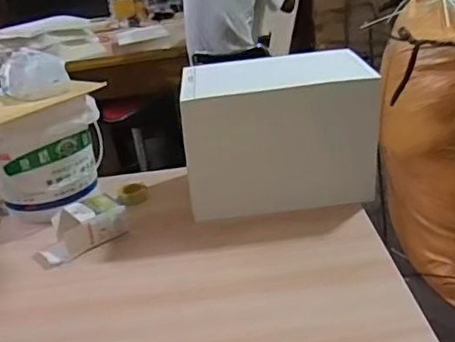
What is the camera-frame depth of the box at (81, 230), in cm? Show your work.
Edges: (34, 255), (124, 211)
True span across the line of sight ≈ 19.0 cm
Span in pixels = √((124 − 34)² + (255 − 211)²) = 100 px
Focal length ≈ 540 px
Distance from the camera = focal length × true span / span in pixels = 540 × 19.0 / 100 = 102.6 cm
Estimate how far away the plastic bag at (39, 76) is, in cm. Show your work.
Edges: (0, 78), (70, 78)
True span across the line of sight ≈ 14.0 cm
Span in pixels = 70 − 0 = 70 px
Distance from the camera = focal length × true span / span in pixels = 540 × 14.0 / 70 = 108.0 cm
